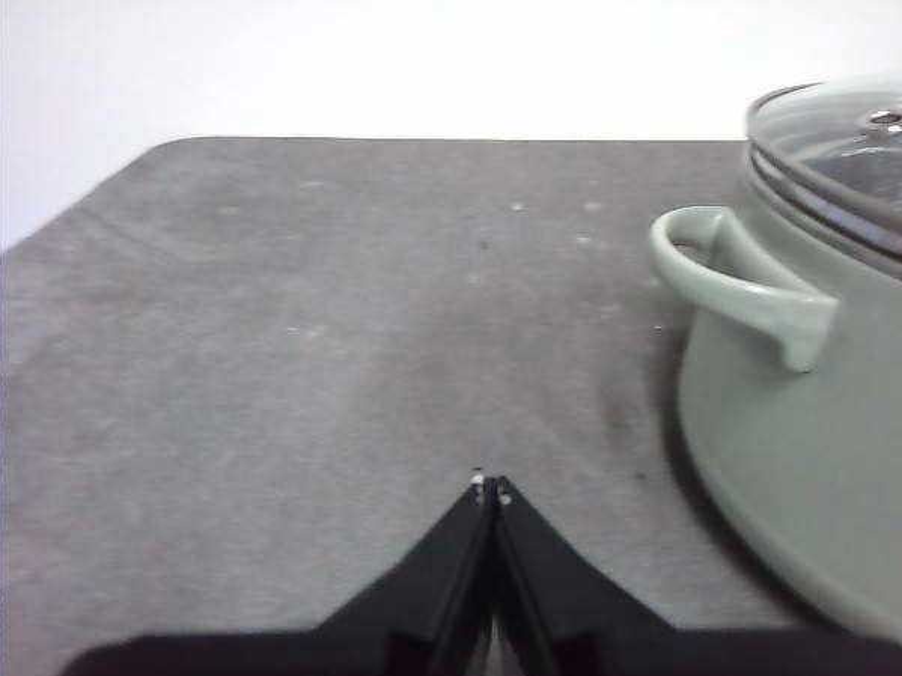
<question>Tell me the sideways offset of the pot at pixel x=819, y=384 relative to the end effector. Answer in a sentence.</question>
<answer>Seen from the wrist camera, the pot is offset from the fingertips by 9.7 centimetres to the right.</answer>
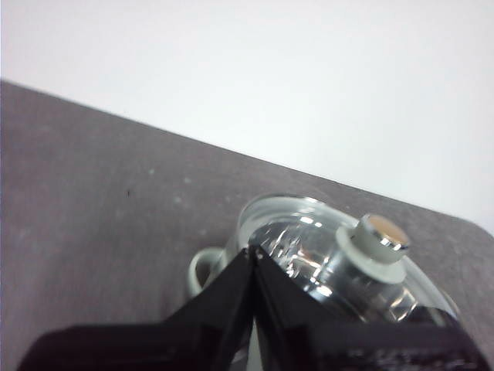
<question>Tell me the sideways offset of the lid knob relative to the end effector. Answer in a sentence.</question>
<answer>Seen from the wrist camera, the lid knob is offset from the fingertips by 10.7 centimetres to the right.</answer>
